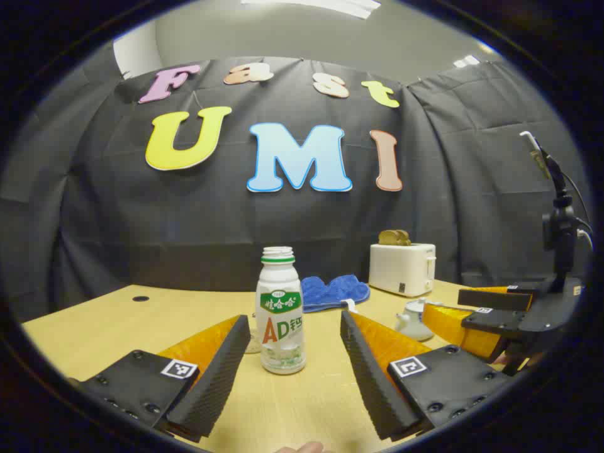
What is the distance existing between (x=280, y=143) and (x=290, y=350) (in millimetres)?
619

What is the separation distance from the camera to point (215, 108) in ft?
1.822

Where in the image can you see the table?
(95,327)

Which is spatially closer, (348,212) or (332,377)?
(332,377)

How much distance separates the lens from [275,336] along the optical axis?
19.6 centimetres

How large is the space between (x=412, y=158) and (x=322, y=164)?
0.429m

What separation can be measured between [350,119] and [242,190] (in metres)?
0.508

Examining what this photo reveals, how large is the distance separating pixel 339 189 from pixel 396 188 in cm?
24.9

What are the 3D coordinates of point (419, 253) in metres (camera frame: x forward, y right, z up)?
(0.465, 0.315, -0.078)

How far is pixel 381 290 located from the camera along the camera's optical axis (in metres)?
0.562

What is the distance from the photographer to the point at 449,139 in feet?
2.235

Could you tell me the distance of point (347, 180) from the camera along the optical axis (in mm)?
623

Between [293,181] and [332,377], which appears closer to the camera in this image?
[332,377]

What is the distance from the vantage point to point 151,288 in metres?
0.498

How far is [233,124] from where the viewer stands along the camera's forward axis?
57.7cm

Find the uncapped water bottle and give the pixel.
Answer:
(279,311)

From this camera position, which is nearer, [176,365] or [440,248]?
[176,365]

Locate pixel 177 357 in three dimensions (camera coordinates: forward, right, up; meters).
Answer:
(0.068, -0.063, -0.077)

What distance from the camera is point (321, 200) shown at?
1.995ft
